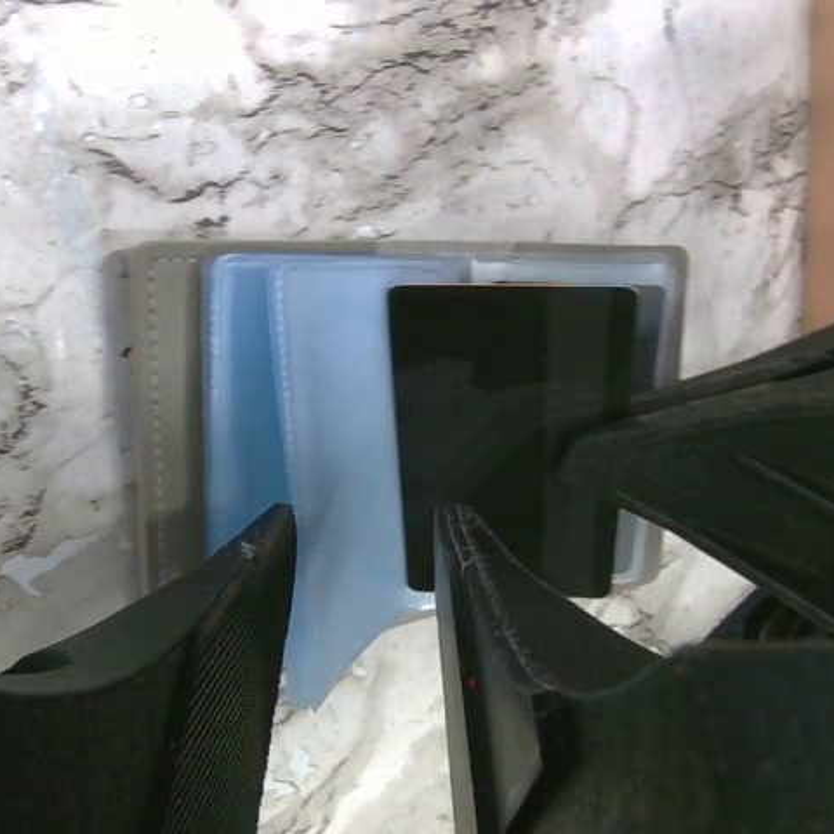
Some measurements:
With 7.7 cm more along my pointing direction, would I still be short of the dark credit card @ (509, 400)?
Nope.
What left-right shift would put the TCP in line with the dark credit card @ (509, 400)?
Right: 3.2 cm.
Does the loose blue leaf @ (344, 523) lie closer than 1 cm to the tips of the claw?
Nope.
